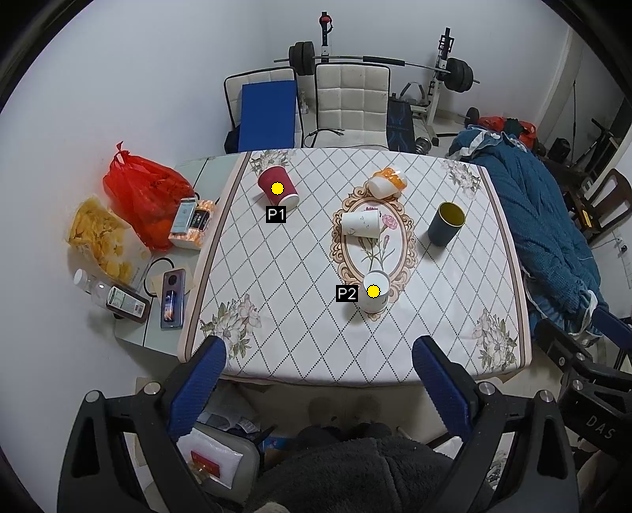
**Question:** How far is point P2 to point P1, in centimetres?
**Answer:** 36.3

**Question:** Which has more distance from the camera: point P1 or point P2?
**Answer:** point P1

